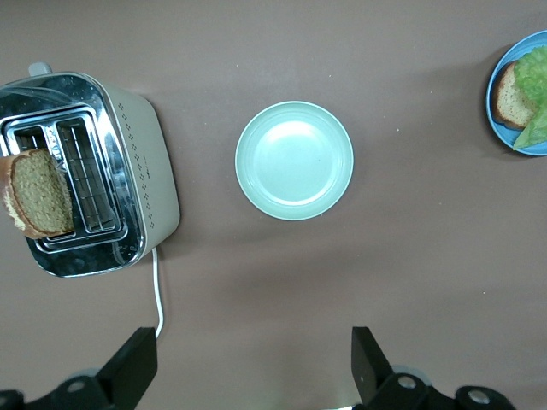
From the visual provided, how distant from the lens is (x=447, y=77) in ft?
1.822

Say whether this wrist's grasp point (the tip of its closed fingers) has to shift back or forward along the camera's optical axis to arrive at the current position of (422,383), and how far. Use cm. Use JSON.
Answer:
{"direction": "back", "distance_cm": 6.0}

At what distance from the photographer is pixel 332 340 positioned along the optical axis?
639mm

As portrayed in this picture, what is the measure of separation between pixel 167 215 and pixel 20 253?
326mm

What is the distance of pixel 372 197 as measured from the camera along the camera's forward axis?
59.1 centimetres

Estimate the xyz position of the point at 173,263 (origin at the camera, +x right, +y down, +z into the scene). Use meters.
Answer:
(-0.191, 0.102, 0.611)

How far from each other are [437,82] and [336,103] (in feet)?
0.571

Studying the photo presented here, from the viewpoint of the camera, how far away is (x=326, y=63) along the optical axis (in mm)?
551

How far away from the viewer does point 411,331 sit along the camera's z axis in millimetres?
636

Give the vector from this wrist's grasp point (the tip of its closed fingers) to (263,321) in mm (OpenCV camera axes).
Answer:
(-14, 154, 468)

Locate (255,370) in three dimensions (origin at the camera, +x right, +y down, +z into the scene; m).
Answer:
(-0.042, 0.319, 0.650)

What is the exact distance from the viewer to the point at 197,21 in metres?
0.539

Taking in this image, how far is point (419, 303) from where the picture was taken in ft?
2.055

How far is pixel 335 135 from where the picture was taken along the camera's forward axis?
557 mm

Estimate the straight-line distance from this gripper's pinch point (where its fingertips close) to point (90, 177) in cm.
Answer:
35.1

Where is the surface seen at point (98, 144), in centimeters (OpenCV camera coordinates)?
(-21.3, -7.7, 39.5)

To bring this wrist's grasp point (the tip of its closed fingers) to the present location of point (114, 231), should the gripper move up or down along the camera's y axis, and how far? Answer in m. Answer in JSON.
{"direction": "up", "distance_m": 0.033}

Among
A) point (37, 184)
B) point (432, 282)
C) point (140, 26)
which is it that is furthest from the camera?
point (432, 282)

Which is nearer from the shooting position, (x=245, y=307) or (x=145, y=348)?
(x=145, y=348)

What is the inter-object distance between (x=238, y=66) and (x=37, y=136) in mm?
313

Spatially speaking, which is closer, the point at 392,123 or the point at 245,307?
the point at 392,123

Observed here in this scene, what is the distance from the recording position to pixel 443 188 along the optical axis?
0.588 m

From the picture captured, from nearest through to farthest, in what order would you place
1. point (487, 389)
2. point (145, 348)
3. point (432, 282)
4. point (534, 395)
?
1. point (487, 389)
2. point (145, 348)
3. point (432, 282)
4. point (534, 395)

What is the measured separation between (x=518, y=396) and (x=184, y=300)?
2.267 feet

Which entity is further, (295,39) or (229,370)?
(229,370)

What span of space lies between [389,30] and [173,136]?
1.319 feet

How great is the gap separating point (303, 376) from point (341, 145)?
452mm
